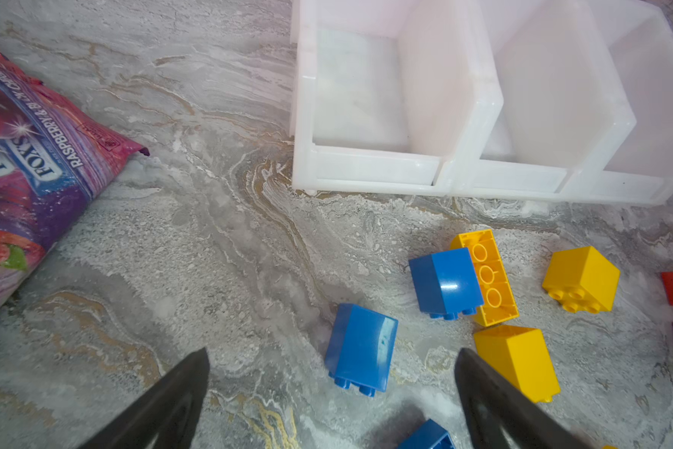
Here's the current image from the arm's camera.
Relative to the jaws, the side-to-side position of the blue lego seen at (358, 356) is 16 millimeters right.
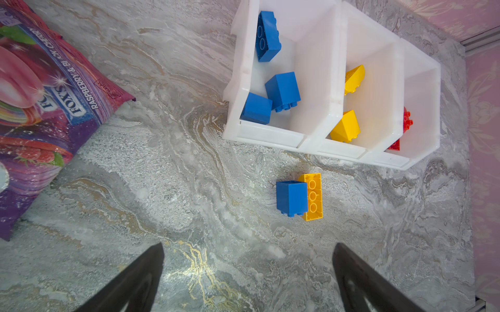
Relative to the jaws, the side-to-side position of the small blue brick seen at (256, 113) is 11 millimeters right.
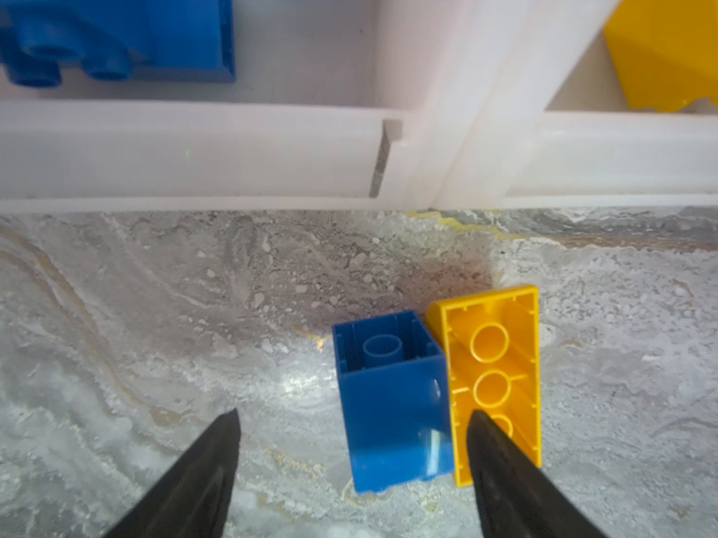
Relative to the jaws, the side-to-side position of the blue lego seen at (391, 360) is 11 millimeters right.
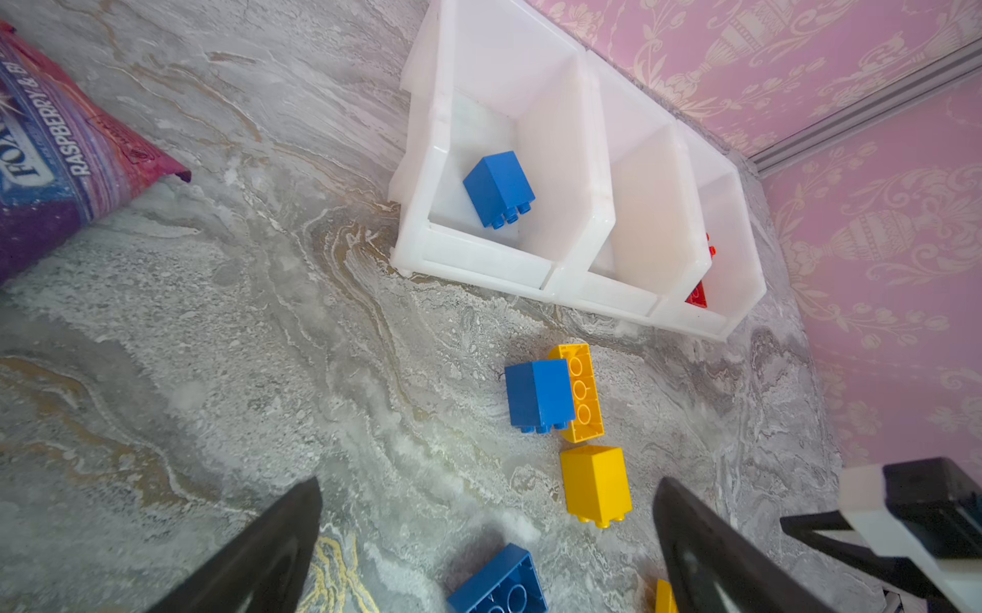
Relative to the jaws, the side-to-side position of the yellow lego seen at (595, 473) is 72 millimeters right.
